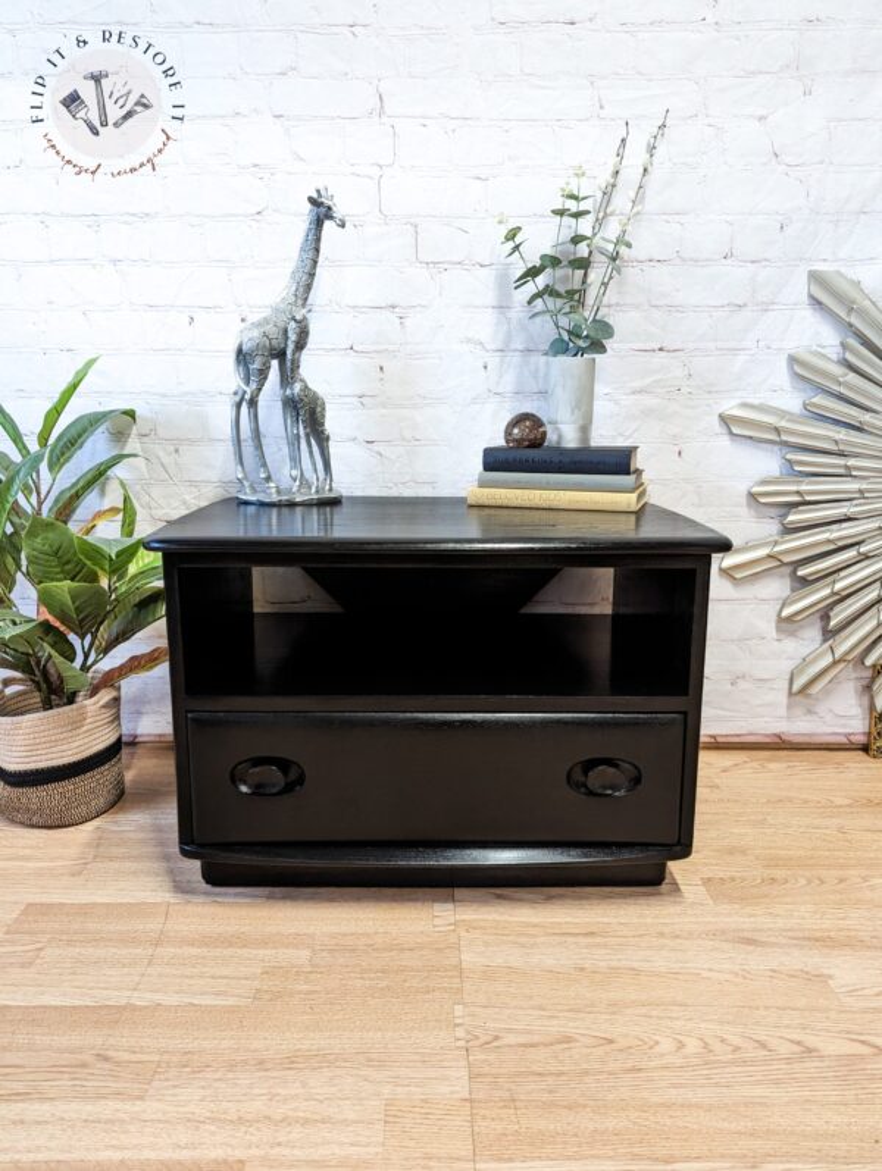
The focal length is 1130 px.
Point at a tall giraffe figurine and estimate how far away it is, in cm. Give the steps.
Pixel: (294, 387)
Edge pixels: (277, 501), (309, 196)
Size in the image = sqrt((309 - 277)**2 + (501 - 196)**2) = 307 px
True size ~ 39.3 cm
Distance = focal length * true size / size in the image = 1130 * 39.3 / 307 = 144.7 cm
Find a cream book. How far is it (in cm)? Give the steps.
Pixel: (559, 498)
Edge pixels: (468, 497), (646, 501)
Size in the image = sqrt((646 - 468)**2 + (501 - 497)**2) = 178 px
True size ~ 22.5 cm
Distance = focal length * true size / size in the image = 1130 * 22.5 / 178 = 142.8 cm
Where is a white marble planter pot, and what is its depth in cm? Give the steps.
Pixel: (569, 398)
Edge pixels: (566, 356), (571, 445)
Size in the image = sqrt((571 - 566)**2 + (445 - 356)**2) = 89 px
True size ~ 12.2 cm
Distance = focal length * true size / size in the image = 1130 * 12.2 / 89 = 154.9 cm
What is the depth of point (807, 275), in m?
1.613
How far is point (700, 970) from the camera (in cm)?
122.0
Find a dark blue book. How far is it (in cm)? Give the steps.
Pixel: (562, 460)
Edge pixels: (484, 459), (635, 462)
Size in the image = sqrt((635 - 484)**2 + (462 - 459)**2) = 151 px
True size ~ 19.2 cm
Distance = focal length * true size / size in the image = 1130 * 19.2 / 151 = 143.7 cm
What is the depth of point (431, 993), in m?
1.184
